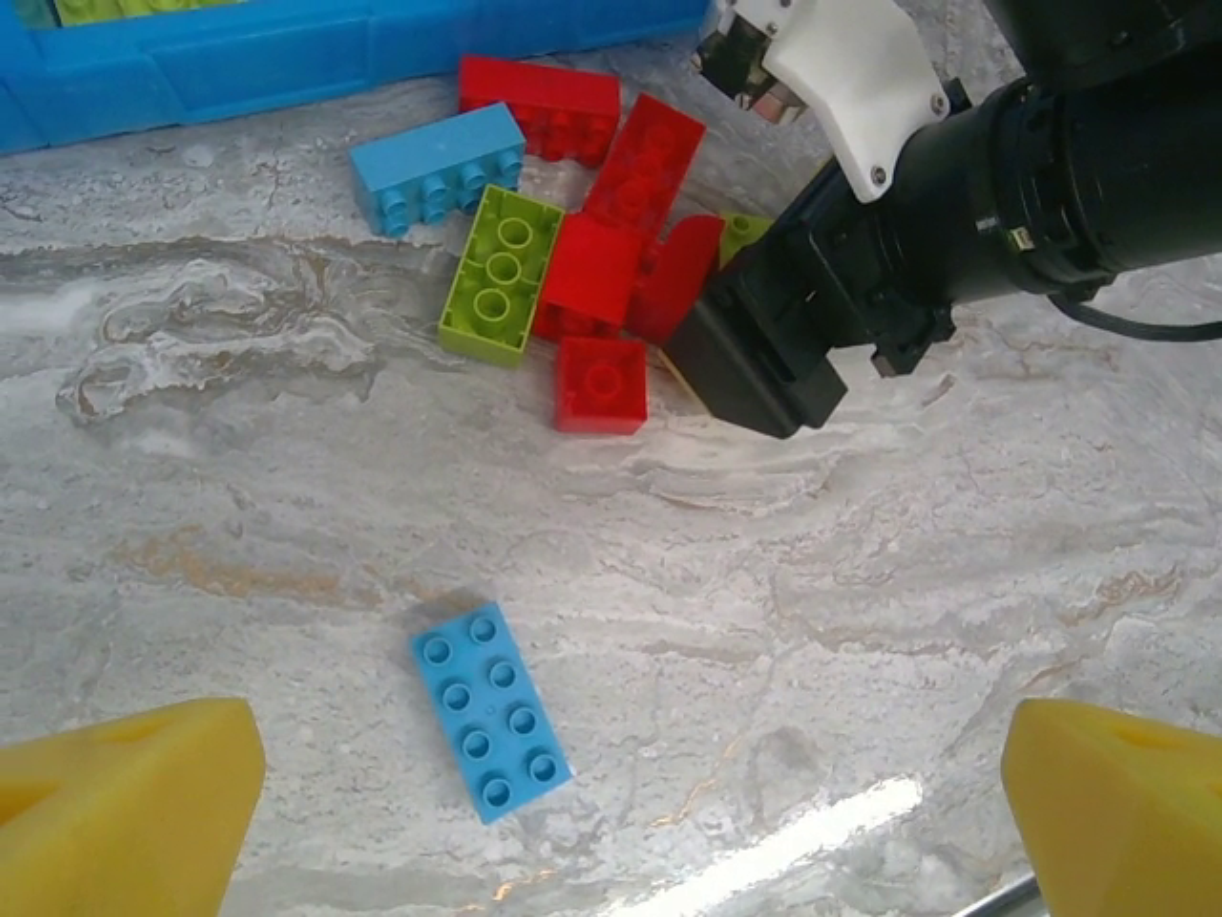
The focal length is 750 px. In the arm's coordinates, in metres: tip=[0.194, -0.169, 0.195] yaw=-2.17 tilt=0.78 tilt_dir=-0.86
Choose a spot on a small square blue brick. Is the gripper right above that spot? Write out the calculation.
Small square blue brick: pixel (468, 660)
Where the gripper would land: (506, 711)
Gap right in the picture ≈ -0.013 m
Gap up in the picture ≈ 0.016 m
Picture right, in the arm's axes = (cos(yaw), sin(yaw)) = (cos(-2.17), sin(-2.17)) = (-0.564, -0.826)
Picture up, in the arm's axes = (-sin(yaw), cos(yaw)) = (0.826, -0.564)
Move = gap right × picture right + gap up × picture up = -0.013 × (-0.564, -0.826) + 0.016 × (0.826, -0.564) = (0.021, 0.002) m
Target = tip + move = (0.194, -0.169) + (0.021, 0.002) = (0.215, -0.167) m
Distance to move = √(0.021² + 0.002²) = 0.021 m
Lined up (within 0.02 m)? 0.021 ≥ 0.02, so no
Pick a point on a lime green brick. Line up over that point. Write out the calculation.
Lime green brick: pixel (493, 295)
Where the gripper would land: (506, 711)
Gap right in the picture ≈ -0.012 m
Gap up in the picture ≈ 0.148 m
Picture right, in the arm's axes = (cos(yaw), sin(yaw)) = (cos(-2.17), sin(-2.17)) = (-0.564, -0.826)
Picture up, in the arm's axes = (-sin(yaw), cos(yaw)) = (0.826, -0.564)
Move = gap right × picture right + gap up × picture up = -0.012 × (-0.564, -0.826) + 0.148 × (0.826, -0.564) = (0.129, -0.074) m
Target = tip + move = (0.194, -0.169) + (0.129, -0.074) = (0.323, -0.243) m
Distance to move = √(0.129² + (-0.074)²) = 0.149 m
Lined up before moving (within 0.02 m)? 0.149 ≥ 0.02, so no
